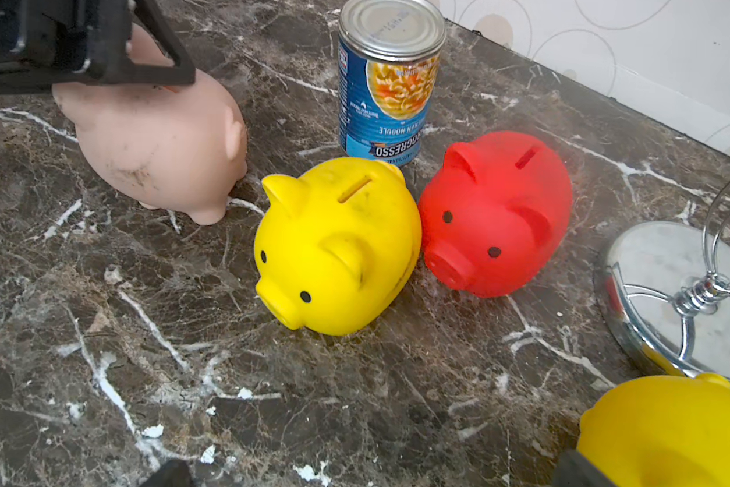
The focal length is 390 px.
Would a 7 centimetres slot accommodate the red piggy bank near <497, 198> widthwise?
no

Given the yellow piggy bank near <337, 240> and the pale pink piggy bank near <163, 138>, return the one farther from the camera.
pale pink piggy bank

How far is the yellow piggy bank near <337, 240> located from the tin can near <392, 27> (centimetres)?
18.2

